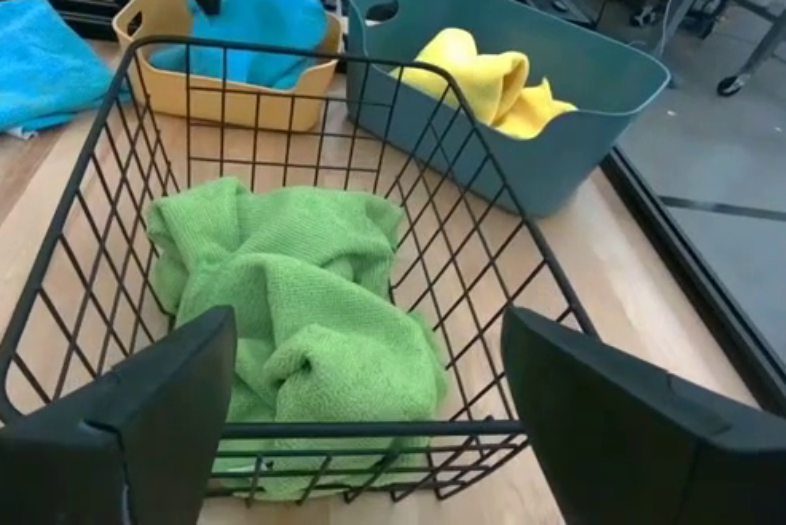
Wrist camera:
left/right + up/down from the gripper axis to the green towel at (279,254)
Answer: 0.034 m to the left, then 0.047 m down
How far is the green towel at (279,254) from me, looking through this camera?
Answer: 0.273 m
